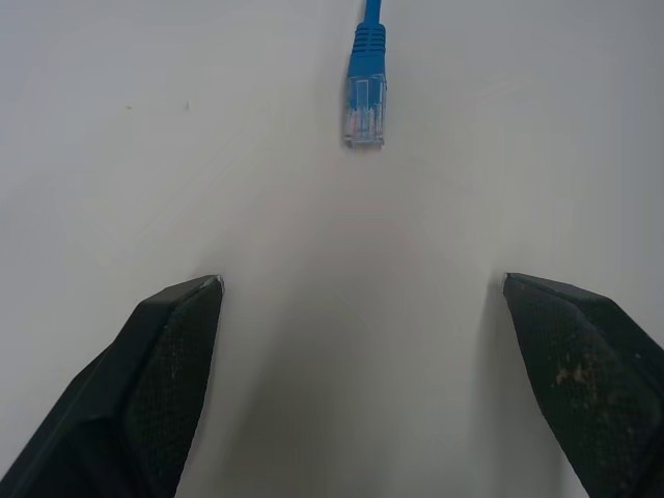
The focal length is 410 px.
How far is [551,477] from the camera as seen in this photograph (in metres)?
0.094

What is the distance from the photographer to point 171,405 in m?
0.070

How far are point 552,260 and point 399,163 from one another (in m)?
0.051

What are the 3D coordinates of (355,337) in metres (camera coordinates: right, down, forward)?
(0.006, 0.022, 0.105)

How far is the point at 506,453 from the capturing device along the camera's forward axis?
0.096 metres

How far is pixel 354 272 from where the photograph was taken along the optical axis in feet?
0.364

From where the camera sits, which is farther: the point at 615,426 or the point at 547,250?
the point at 547,250

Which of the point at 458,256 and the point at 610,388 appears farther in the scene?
the point at 458,256

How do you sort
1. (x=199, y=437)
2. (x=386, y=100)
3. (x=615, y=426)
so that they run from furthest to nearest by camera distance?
(x=386, y=100), (x=199, y=437), (x=615, y=426)

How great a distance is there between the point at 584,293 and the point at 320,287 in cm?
6.0

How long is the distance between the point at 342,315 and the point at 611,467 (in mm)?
62

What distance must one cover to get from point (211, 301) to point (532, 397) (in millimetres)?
81

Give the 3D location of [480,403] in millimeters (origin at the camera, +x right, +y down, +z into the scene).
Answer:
(37, 37, 101)

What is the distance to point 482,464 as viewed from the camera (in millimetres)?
96

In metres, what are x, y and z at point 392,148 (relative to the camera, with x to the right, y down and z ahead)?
(0.019, -0.032, 0.124)

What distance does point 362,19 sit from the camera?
5.30 inches

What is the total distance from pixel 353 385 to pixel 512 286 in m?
0.044

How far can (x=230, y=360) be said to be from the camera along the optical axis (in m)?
0.101

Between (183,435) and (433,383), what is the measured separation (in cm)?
5.9

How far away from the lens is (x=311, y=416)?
0.097 metres

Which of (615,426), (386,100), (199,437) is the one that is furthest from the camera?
(386,100)

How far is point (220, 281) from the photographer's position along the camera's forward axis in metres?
0.105
